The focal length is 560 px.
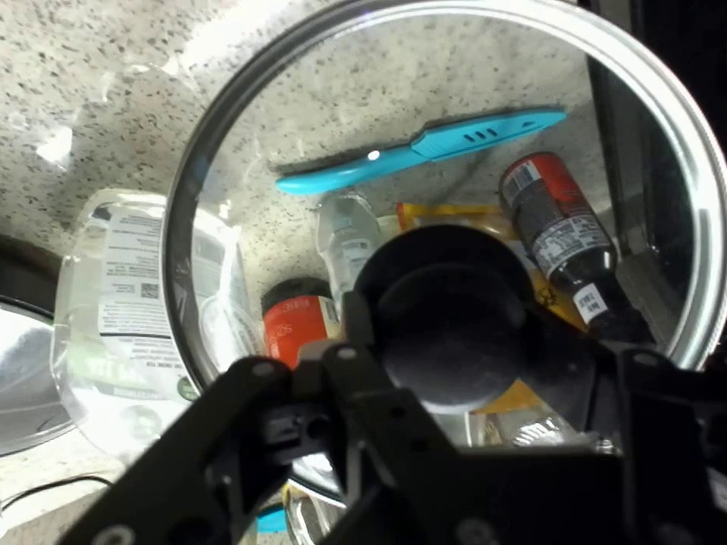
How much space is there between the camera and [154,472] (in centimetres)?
8.7

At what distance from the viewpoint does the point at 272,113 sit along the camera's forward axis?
32.6 centimetres

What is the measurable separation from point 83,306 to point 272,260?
6.76 inches

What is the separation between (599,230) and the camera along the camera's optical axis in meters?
0.382

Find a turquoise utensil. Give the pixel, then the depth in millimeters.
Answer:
[438,144], 371 millimeters

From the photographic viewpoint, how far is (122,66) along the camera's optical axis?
0.278 metres

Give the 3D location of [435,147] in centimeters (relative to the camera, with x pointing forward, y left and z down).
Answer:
(37.3, -4.8, -8.3)

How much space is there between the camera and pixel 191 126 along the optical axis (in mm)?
319

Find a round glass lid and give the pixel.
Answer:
(432,186)

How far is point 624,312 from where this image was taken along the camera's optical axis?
1.179 feet

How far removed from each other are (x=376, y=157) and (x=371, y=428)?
298 millimetres

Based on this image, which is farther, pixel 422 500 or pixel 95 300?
pixel 95 300

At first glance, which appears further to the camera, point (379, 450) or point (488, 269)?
point (488, 269)

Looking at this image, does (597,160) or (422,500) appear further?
(597,160)

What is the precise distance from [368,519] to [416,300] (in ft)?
0.255

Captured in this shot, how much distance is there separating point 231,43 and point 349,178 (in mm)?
122

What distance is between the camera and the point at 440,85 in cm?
34.0

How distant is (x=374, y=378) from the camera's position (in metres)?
0.115

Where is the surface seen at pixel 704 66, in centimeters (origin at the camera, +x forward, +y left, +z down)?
(31.1, -18.6, -11.3)
